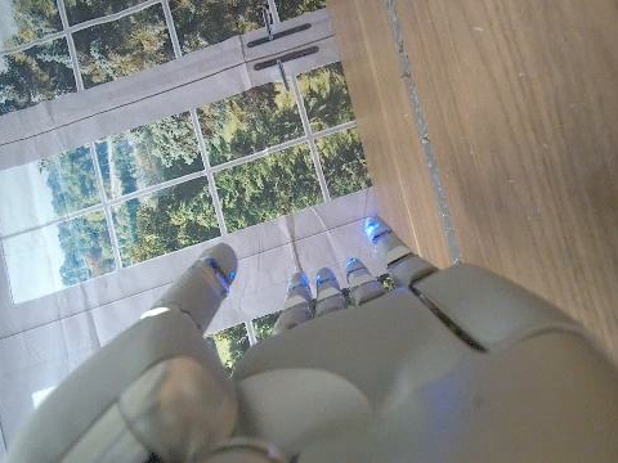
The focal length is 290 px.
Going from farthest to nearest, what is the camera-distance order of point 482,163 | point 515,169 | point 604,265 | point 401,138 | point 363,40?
point 363,40 > point 401,138 > point 482,163 > point 515,169 > point 604,265

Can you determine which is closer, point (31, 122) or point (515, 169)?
point (515, 169)

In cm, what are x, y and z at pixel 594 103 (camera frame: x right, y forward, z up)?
(11.3, 11.1, 4.6)

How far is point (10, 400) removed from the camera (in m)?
0.51

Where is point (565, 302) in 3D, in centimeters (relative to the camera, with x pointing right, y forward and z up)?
(13.5, 14.5, -3.5)

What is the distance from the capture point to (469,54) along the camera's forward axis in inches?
6.98

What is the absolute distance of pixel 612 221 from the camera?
0.371ft

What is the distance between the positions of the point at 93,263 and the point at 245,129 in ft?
1.16

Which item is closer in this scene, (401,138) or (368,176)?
(401,138)

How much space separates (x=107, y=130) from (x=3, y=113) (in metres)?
0.20

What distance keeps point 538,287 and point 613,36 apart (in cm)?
11.6

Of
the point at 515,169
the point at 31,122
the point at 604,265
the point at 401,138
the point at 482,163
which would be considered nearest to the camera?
the point at 604,265

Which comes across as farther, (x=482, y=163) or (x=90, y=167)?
(x=90, y=167)

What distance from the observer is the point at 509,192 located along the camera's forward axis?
169 mm

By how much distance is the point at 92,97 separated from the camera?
1.863 feet

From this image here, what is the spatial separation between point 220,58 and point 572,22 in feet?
1.86

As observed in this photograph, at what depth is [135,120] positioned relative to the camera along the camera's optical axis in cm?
55.7

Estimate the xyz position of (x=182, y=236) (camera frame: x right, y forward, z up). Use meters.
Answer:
(-0.228, 0.531, -0.008)

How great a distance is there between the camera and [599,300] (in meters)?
0.13

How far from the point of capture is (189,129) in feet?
1.81

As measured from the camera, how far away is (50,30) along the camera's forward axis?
0.59 metres

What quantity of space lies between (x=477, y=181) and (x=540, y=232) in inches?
2.27

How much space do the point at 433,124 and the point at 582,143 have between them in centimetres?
13.4
